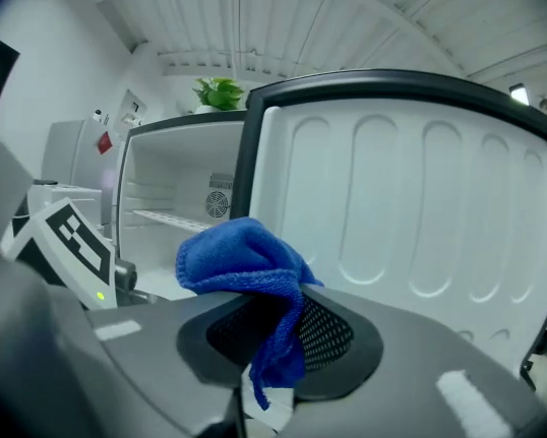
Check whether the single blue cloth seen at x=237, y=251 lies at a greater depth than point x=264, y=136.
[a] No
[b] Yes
[a]
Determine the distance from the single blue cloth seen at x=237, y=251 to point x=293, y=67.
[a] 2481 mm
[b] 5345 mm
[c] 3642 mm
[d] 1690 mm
[a]
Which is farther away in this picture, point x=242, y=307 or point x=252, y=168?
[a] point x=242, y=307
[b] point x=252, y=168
[b]
